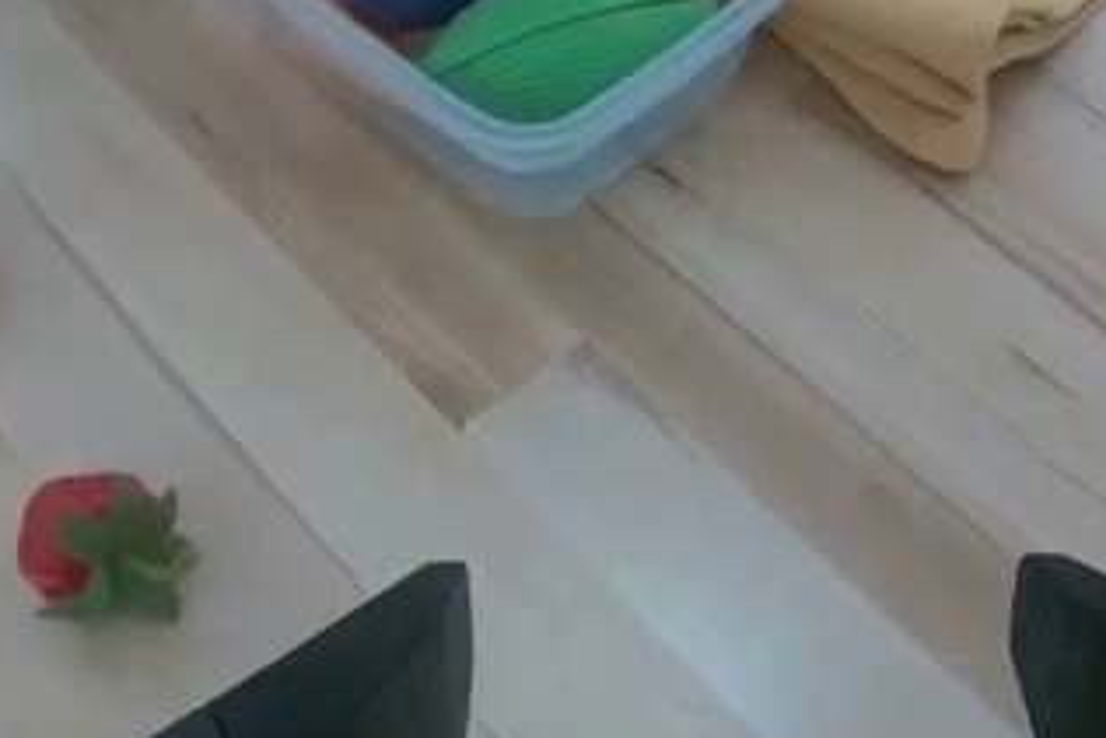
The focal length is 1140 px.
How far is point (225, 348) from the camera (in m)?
0.308
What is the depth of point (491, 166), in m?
0.295
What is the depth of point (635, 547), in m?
0.282
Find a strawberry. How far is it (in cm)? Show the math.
Position in the image: (110, 557)
Endpoints: (108, 473), (108, 613)
Apparent size = 613 - 473 = 140 px
True size ≈ 3.1 cm
Distance from the camera = focal length * true size / apparent size = 1140 * 3.1 / 140 = 25.2 cm
